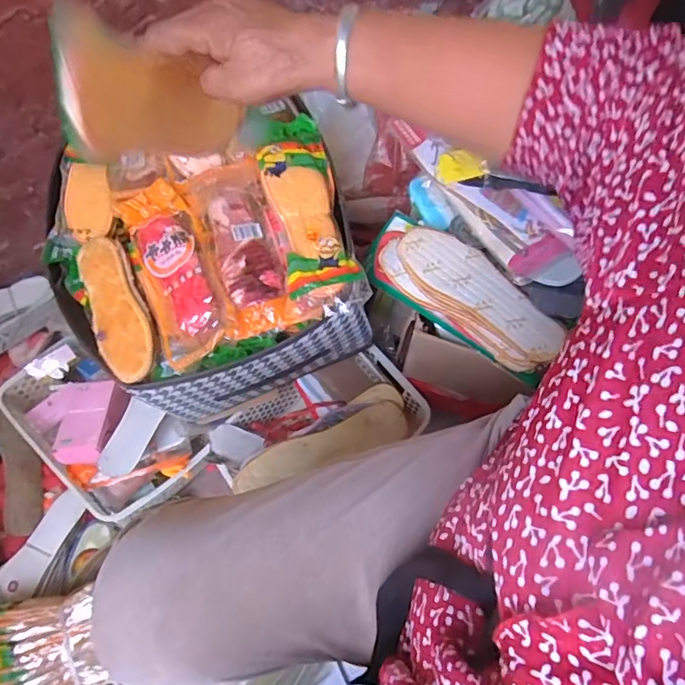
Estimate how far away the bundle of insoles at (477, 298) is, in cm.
62.1
